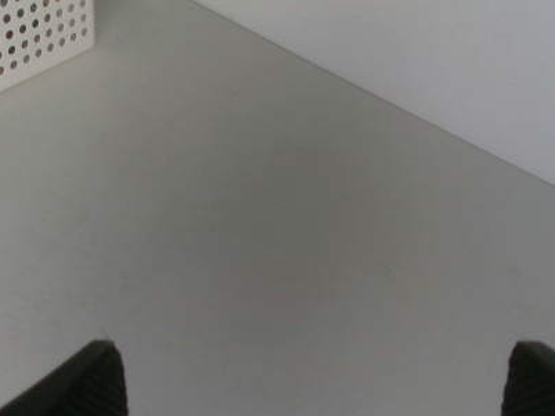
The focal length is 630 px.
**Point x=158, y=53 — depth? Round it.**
about 0.72 m

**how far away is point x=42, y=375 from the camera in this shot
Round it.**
about 0.40 m

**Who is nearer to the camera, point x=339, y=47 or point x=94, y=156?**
point x=94, y=156

